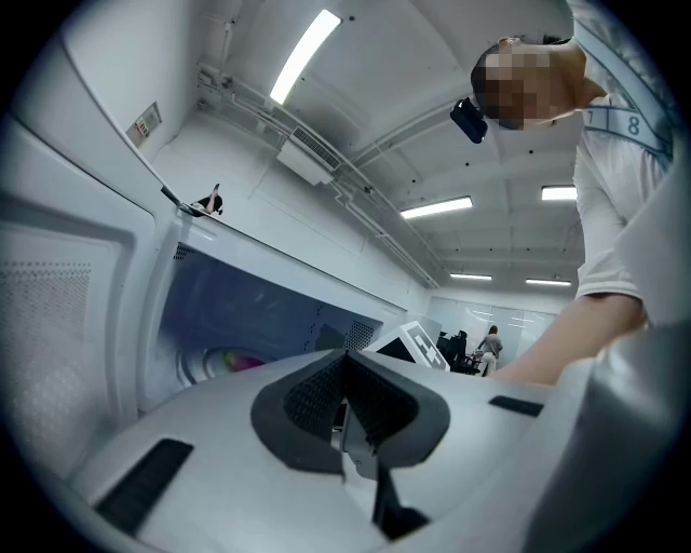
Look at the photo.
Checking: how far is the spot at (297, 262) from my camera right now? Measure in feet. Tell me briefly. The depth is 0.6 feet.
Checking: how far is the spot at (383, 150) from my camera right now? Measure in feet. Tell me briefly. The depth is 7.8 feet.
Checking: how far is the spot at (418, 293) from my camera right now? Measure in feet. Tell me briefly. The depth is 19.7 feet.
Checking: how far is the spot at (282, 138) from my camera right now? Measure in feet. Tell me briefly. The depth is 7.8 feet.
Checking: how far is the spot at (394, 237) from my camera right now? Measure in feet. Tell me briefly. The depth is 14.3 feet.
